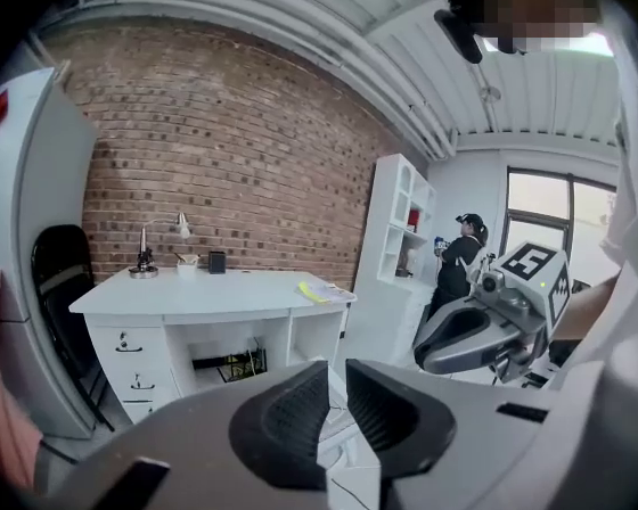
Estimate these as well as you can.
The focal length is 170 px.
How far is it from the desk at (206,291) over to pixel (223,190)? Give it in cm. Looks like 65.1cm.
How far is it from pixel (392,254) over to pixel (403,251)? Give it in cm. Looks like 52.8cm.
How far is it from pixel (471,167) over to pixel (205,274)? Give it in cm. Looks like 319.1cm.
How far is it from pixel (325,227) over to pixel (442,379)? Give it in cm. Looks like 142.7cm.
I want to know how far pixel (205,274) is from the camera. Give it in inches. 34.3in, roughly.
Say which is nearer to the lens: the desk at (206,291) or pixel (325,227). The desk at (206,291) is closer to the camera.
